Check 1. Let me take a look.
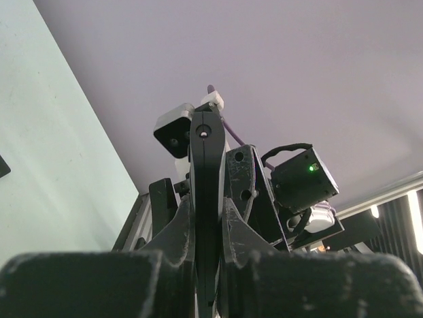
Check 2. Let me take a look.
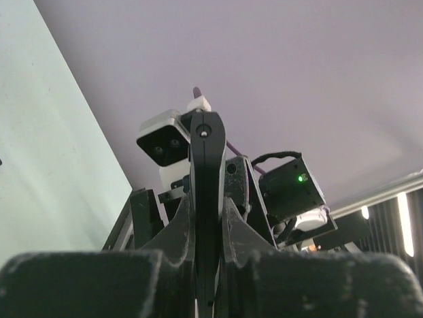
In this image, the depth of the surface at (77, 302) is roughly 3.7 centimeters.
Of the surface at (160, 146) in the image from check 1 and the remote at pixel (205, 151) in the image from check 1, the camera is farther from the surface at (160, 146) in the image from check 1.
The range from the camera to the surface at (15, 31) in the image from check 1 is 46.1 centimeters.
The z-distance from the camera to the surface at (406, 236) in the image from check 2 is 304.4 centimeters.
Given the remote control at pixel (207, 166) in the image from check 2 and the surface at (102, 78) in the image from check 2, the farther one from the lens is the surface at (102, 78) in the image from check 2.
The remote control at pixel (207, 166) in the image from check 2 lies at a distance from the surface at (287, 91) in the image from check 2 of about 69.7 centimeters.
